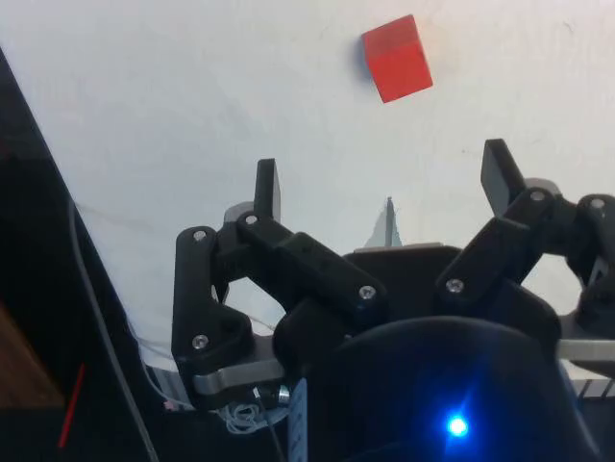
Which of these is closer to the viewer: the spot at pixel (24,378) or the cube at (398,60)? the cube at (398,60)
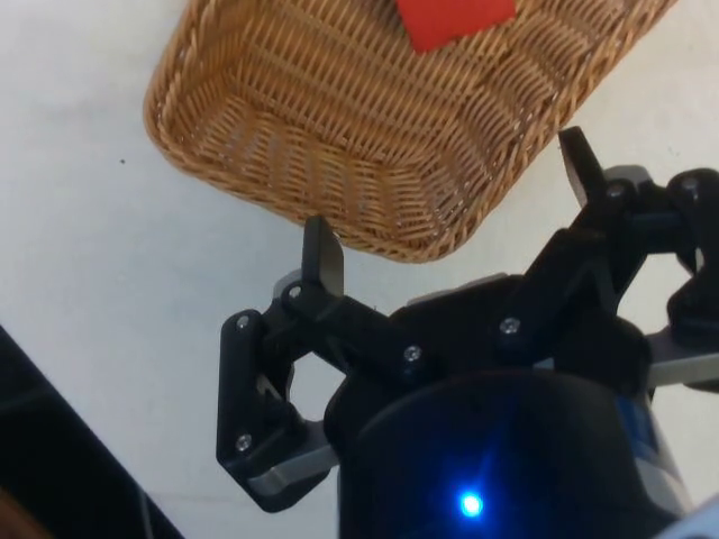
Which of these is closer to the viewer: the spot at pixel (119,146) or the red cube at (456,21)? the red cube at (456,21)
